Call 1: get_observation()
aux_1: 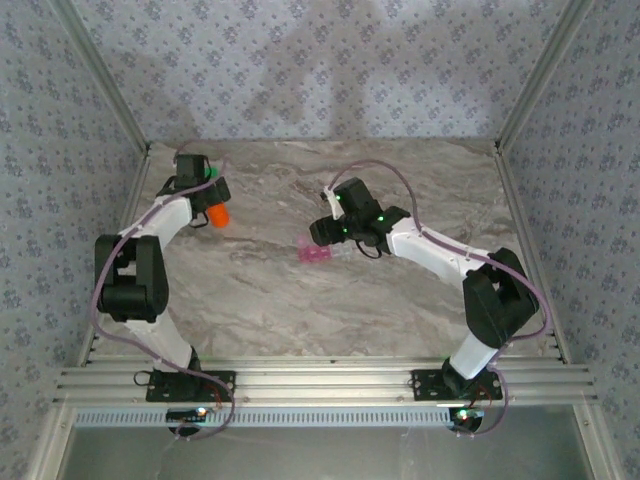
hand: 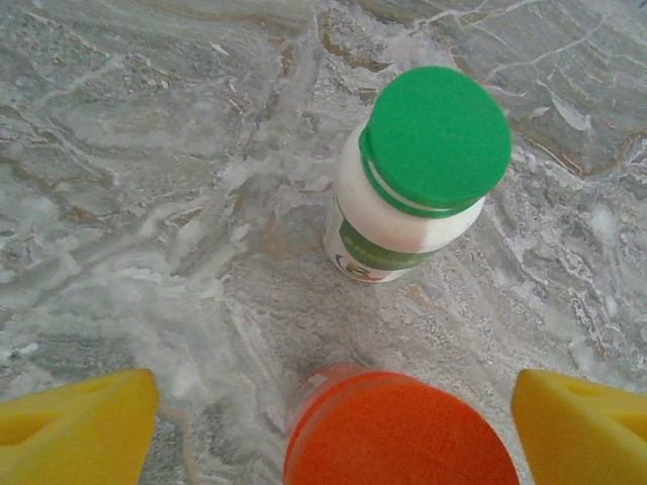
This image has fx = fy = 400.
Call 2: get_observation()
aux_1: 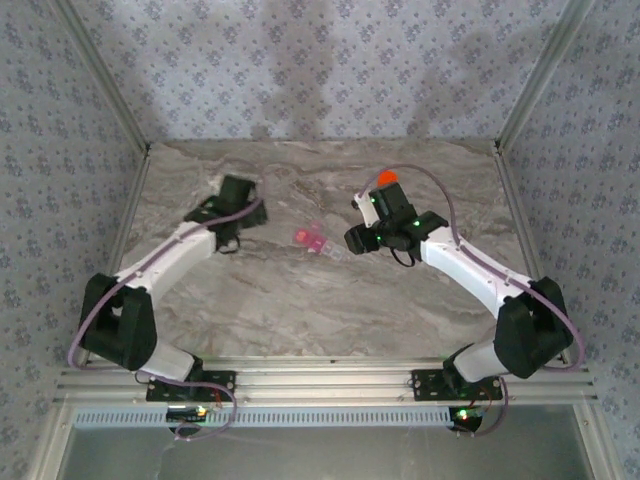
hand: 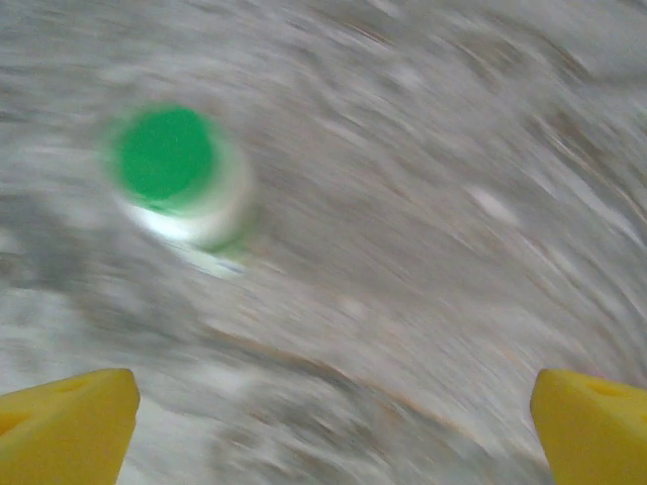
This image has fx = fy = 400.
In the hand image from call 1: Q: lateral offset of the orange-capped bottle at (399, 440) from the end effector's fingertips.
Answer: 1.4 centimeters right
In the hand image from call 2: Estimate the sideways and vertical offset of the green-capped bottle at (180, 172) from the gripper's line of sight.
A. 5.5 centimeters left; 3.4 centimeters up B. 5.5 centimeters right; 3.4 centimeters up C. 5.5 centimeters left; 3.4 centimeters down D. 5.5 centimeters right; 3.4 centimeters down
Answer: A
